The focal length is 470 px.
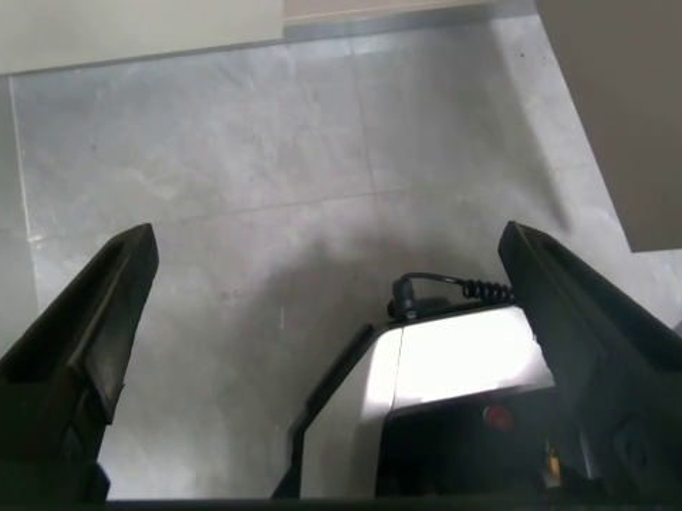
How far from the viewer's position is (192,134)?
2.370 feet

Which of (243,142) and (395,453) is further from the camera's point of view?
(243,142)

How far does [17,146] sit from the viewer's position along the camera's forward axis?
67.6cm

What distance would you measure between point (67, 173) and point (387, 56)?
54.2cm

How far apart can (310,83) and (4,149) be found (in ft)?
1.551

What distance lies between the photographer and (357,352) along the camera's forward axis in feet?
1.727

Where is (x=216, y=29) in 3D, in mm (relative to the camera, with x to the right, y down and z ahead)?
(-156, -283, 571)

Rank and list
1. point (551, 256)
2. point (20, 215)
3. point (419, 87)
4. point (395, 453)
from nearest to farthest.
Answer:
1. point (551, 256)
2. point (395, 453)
3. point (20, 215)
4. point (419, 87)

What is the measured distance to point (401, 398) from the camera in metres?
0.524

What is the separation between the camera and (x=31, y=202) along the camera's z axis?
0.679m

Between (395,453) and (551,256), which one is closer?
(551,256)

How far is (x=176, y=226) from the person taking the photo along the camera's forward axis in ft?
2.351

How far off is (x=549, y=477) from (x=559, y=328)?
504mm

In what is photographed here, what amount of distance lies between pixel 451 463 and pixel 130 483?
0.490 metres

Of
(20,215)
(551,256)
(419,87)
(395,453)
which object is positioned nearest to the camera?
(551,256)

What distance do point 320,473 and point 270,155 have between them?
473mm

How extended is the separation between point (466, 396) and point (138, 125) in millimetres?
609

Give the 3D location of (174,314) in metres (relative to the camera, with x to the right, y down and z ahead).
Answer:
(-0.263, 0.092, 0.709)

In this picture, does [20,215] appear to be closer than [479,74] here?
Yes

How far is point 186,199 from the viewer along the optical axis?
72.1cm

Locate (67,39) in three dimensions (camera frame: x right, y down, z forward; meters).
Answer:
(-0.329, -0.260, 0.531)

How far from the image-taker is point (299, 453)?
51.4cm

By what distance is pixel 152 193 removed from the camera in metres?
0.713
